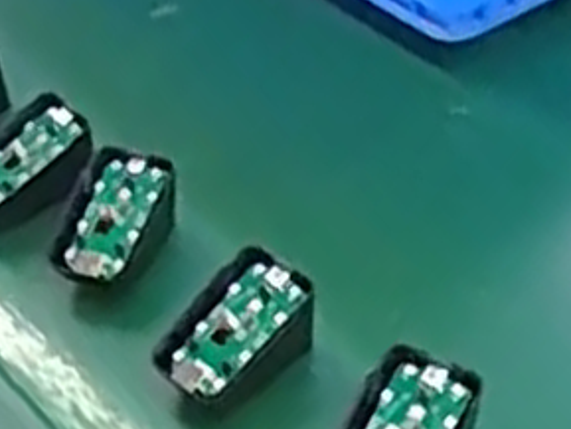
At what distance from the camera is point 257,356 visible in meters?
0.569

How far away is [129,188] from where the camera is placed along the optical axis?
63.9 cm

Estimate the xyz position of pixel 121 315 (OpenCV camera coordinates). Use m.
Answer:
(-0.075, 0.046, 0.619)

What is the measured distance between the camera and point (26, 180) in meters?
0.671

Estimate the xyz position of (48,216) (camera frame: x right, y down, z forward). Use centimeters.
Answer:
(-11.5, 0.1, 65.7)

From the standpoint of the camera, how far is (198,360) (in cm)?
56.5

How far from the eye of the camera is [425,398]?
1.716 ft

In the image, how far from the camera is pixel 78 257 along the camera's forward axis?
62.4cm

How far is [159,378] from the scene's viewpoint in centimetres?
58.4

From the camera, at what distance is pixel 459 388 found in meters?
0.523

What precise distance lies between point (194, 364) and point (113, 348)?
56 mm

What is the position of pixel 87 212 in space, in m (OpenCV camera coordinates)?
(-0.093, -0.001, 0.636)

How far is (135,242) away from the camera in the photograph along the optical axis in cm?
63.1
